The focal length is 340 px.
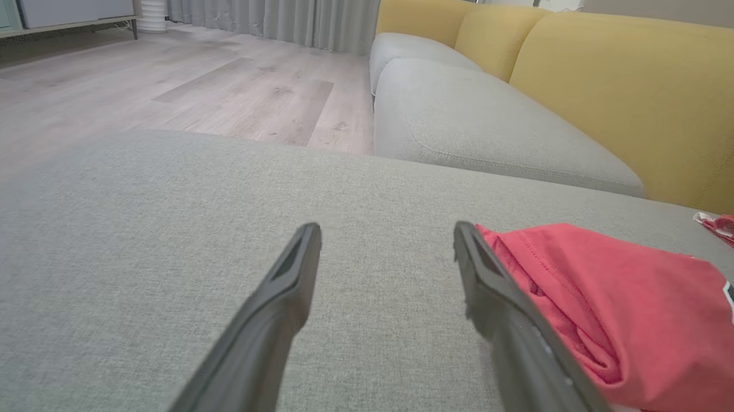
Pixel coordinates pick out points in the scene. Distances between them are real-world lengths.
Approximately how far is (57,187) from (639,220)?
25.25 inches

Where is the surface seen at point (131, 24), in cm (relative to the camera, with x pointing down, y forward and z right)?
(-140.3, 259.0, -181.4)

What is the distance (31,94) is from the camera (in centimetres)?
135.8

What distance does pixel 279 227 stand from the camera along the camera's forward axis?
286 millimetres

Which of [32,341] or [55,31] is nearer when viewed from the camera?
[32,341]

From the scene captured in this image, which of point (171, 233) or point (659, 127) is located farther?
point (659, 127)

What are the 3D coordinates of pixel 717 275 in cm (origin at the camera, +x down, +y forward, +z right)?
(4.7, 20.1, 23.3)

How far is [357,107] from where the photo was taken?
1.903 m

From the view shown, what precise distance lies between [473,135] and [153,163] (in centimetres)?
55.5

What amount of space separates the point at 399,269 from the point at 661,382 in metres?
0.169

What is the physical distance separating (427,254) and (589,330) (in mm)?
128

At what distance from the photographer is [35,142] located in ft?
3.520

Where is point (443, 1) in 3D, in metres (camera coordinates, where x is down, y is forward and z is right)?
(-1.561, 2.487, 0.584)

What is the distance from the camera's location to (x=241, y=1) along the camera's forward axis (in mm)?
3279

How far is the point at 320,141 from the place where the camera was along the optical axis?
141.0 centimetres

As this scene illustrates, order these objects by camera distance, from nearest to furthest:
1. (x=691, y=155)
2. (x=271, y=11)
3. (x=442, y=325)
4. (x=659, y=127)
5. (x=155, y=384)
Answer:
(x=155, y=384)
(x=442, y=325)
(x=691, y=155)
(x=659, y=127)
(x=271, y=11)

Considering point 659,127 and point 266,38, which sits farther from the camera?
point 266,38

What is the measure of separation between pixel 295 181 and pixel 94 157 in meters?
0.216

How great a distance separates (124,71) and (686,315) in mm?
2308

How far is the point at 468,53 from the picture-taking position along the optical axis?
85.58 inches

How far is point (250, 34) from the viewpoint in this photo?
3.422 metres

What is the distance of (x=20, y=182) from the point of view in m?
0.313

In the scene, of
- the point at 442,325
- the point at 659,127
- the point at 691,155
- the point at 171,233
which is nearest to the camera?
the point at 442,325
